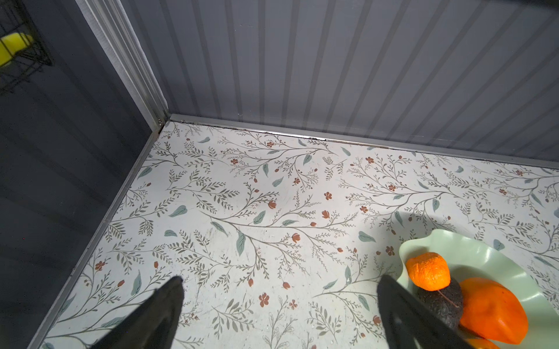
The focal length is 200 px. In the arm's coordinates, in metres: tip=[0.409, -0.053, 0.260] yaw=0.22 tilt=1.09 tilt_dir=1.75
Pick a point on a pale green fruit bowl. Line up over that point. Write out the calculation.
Pale green fruit bowl: at (472, 259)
Where the gripper would land: (268, 313)
Gap right in the image ≈ 0.329 m
Gap up in the image ≈ 0.062 m
Image right, in the arm's axes = (cos(yaw), sin(yaw)) = (cos(0.22), sin(0.22)) = (0.976, 0.218)
Image up, in the arm's axes = (-sin(yaw), cos(yaw)) = (-0.218, 0.976)
Move = gap right × image right + gap up × image up = 0.329 × (0.976, 0.218) + 0.062 × (-0.218, 0.976) = (0.308, 0.132) m
Goal = tip + move = (0.409, -0.053) + (0.308, 0.132) = (0.717, 0.079) m
Length of the move = √(0.308² + 0.132²) = 0.335 m
Lined up before the move (within 0.02 m)? 0.335 ≥ 0.02, so no
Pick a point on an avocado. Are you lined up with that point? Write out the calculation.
Avocado: at (449, 314)
Where the gripper would land: (268, 313)
Gap right in the image ≈ 0.248 m
Gap up in the image ≈ -0.006 m
Image right, in the arm's axes = (cos(yaw), sin(yaw)) = (cos(0.22), sin(0.22)) = (0.976, 0.218)
Image up, in the arm's axes = (-sin(yaw), cos(yaw)) = (-0.218, 0.976)
Move = gap right × image right + gap up × image up = 0.248 × (0.976, 0.218) + (-0.006) × (-0.218, 0.976) = (0.243, 0.048) m
Goal = tip + move = (0.409, -0.053) + (0.243, 0.048) = (0.652, -0.005) m
Length of the move = √(0.243² + 0.048²) = 0.248 m
Lined up (within 0.02 m)? 0.248 ≥ 0.02, so no
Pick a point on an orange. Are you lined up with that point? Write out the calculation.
Orange: at (428, 268)
Where the gripper would land: (268, 313)
Gap right in the image ≈ 0.220 m
Gap up in the image ≈ 0.043 m
Image right, in the arm's axes = (cos(yaw), sin(yaw)) = (cos(0.22), sin(0.22)) = (0.976, 0.218)
Image up, in the arm's axes = (-sin(yaw), cos(yaw)) = (-0.218, 0.976)
Move = gap right × image right + gap up × image up = 0.220 × (0.976, 0.218) + 0.043 × (-0.218, 0.976) = (0.205, 0.090) m
Goal = tip + move = (0.409, -0.053) + (0.205, 0.090) = (0.614, 0.037) m
Length of the move = √(0.205² + 0.090²) = 0.224 m
Lined up (within 0.02 m)? 0.224 ≥ 0.02, so no
